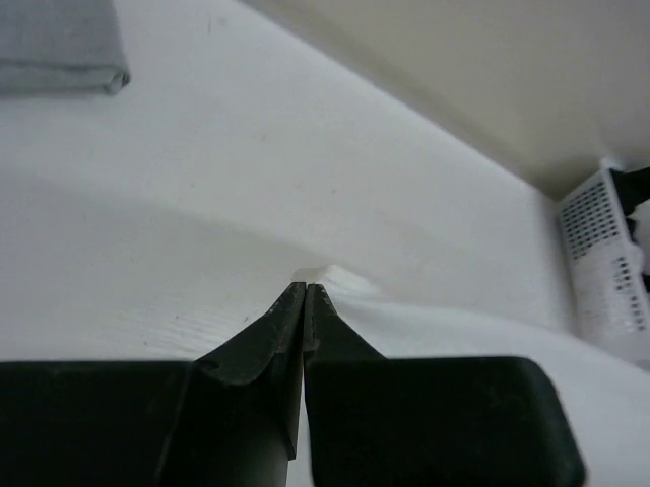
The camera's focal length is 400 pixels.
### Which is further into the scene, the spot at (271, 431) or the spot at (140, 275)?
It would be the spot at (140, 275).

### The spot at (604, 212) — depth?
About 61.4 centimetres from the camera.

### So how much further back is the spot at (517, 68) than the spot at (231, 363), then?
Approximately 44.8 centimetres.

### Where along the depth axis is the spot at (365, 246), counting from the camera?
The camera is 42.5 centimetres from the spot at (365, 246).

